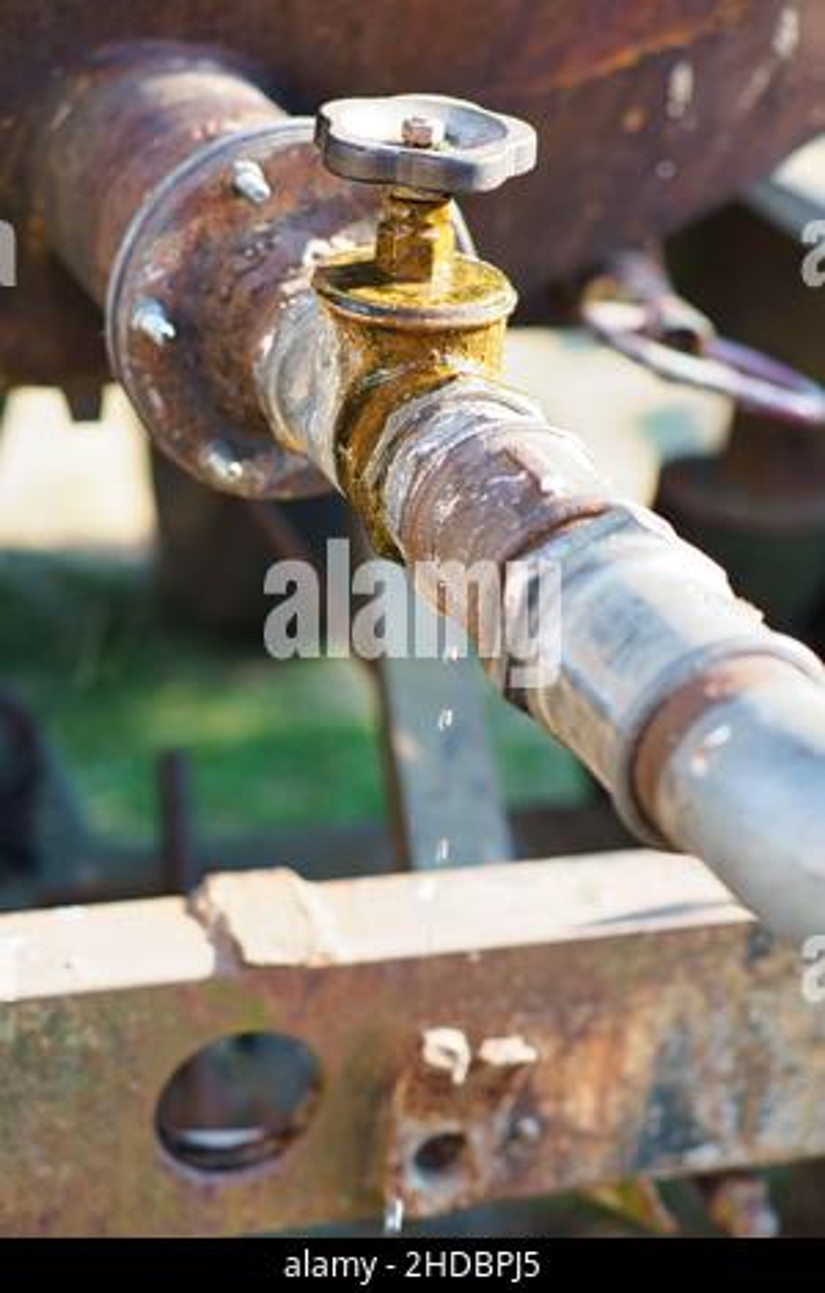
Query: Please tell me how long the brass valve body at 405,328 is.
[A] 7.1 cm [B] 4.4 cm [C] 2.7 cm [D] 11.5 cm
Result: [D]
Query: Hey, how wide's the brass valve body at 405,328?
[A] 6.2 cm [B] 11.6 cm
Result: [A]
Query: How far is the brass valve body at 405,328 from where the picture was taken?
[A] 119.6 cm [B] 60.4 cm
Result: [A]
